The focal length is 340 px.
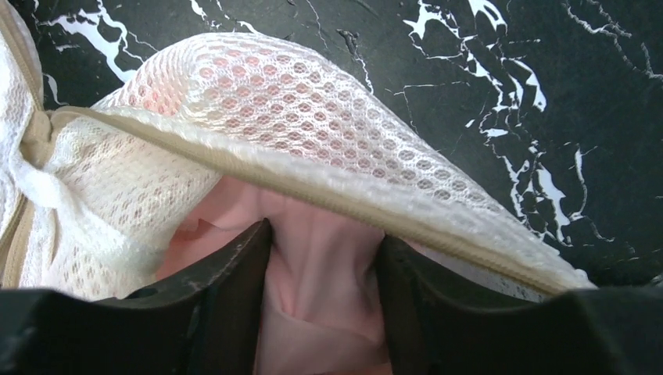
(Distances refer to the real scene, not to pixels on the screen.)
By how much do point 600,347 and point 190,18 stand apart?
20.9cm

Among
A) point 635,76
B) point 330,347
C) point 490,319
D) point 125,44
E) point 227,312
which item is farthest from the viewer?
point 635,76

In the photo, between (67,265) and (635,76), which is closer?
(67,265)

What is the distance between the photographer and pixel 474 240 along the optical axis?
10.2 cm

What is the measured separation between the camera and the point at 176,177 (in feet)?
0.419

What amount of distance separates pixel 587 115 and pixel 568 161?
3.0 cm

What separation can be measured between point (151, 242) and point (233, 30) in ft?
0.400

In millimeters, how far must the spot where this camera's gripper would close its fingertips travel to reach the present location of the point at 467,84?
123

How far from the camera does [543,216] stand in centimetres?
19.9

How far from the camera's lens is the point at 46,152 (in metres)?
0.142

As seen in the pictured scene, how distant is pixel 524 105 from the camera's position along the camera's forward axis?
19.5 cm

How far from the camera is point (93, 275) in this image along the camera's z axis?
125mm

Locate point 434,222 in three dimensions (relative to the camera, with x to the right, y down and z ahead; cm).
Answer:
(3.3, 1.0, 10.3)

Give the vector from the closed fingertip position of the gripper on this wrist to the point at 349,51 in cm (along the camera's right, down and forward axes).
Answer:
(1.6, -9.6, 3.8)

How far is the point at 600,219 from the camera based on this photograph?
0.201 m

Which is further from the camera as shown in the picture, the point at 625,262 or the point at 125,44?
the point at 625,262

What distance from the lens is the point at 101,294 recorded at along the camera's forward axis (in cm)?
12.5

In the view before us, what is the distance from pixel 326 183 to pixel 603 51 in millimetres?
205

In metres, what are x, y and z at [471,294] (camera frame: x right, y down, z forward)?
(0.032, 0.023, 0.074)

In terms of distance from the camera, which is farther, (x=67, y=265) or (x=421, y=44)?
(x=421, y=44)

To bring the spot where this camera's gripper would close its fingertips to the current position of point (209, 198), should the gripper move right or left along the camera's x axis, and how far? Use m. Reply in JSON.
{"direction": "left", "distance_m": 0.046}

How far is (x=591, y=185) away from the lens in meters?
0.200

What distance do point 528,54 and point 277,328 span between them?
0.200 metres

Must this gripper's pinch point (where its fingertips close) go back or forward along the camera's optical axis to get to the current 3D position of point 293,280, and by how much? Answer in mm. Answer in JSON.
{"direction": "back", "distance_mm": 19}

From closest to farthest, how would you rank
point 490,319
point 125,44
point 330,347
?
point 490,319 < point 330,347 < point 125,44

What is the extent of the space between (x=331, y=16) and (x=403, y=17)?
1.58 inches

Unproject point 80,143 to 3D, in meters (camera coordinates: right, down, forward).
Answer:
(-0.100, -0.019, 0.136)
